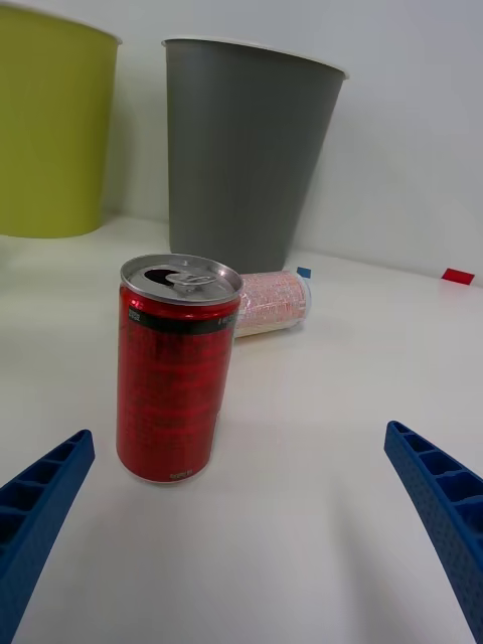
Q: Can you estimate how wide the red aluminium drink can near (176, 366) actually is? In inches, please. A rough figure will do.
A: Roughly 2 inches.
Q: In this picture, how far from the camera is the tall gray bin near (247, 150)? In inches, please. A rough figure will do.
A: It's about 16 inches away.
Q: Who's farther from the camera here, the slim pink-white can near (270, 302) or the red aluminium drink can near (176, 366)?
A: The slim pink-white can is further.
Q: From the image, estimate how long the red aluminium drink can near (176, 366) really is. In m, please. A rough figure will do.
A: It's 0.11 meters long.
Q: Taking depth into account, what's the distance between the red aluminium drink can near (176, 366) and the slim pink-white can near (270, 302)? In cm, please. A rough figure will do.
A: 18 centimeters or so.
